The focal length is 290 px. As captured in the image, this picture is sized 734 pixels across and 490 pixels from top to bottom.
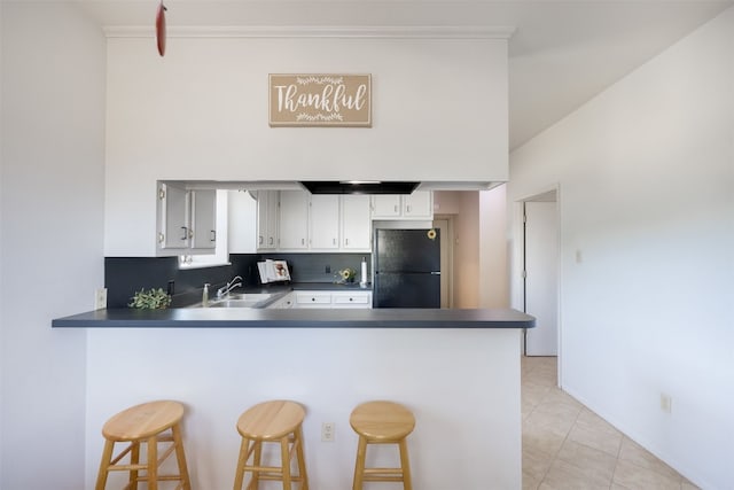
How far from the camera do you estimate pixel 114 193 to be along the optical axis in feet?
5.43

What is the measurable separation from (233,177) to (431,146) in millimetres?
1121

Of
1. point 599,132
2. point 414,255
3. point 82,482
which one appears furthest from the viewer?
point 414,255

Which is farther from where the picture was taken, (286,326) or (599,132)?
(599,132)

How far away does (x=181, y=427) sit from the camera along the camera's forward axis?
155cm

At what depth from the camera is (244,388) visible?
5.07ft

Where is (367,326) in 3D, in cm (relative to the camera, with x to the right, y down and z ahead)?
(0, 40, 145)

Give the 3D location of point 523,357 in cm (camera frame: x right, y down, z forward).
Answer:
(202, 145, 380)

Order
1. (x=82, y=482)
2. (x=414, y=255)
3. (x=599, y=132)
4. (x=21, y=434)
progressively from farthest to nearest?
1. (x=414, y=255)
2. (x=599, y=132)
3. (x=82, y=482)
4. (x=21, y=434)

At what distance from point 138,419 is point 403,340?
1260 millimetres

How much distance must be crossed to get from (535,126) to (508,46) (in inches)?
61.0

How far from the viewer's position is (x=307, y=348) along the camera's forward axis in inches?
61.1

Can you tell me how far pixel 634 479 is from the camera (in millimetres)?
1792

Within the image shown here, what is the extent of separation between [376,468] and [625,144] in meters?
2.78

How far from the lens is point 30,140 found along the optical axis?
1.28 m

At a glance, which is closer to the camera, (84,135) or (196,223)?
(84,135)

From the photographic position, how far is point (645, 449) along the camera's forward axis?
2041 millimetres

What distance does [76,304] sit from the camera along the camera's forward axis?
1510 mm

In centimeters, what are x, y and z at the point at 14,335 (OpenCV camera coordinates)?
(-148, 38, 123)

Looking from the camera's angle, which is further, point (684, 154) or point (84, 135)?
point (684, 154)

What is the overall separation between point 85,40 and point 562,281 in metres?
3.93

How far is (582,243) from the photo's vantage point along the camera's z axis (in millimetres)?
2666

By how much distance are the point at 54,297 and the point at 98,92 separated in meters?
1.09
